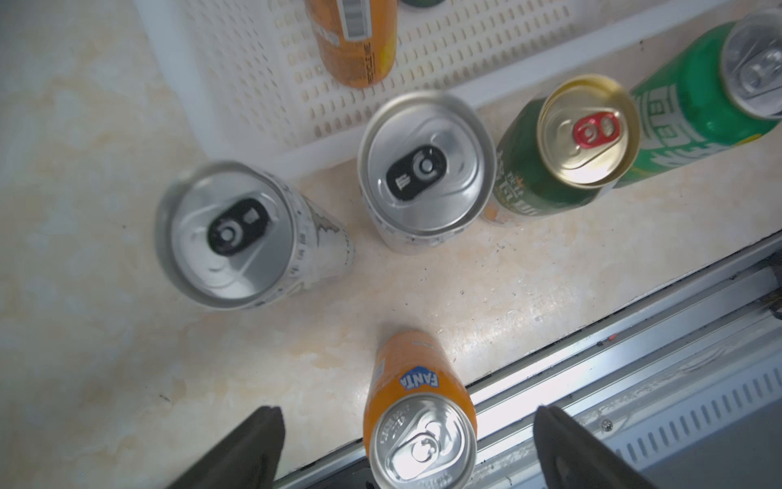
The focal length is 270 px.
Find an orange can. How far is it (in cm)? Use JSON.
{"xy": [354, 26], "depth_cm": 17.8}
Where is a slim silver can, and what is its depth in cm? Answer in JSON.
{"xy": [248, 243], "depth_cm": 10.5}
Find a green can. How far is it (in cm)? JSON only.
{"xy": [710, 100], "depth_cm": 14.7}
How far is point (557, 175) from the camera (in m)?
0.138
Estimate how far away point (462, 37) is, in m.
0.249
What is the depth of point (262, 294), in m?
0.105
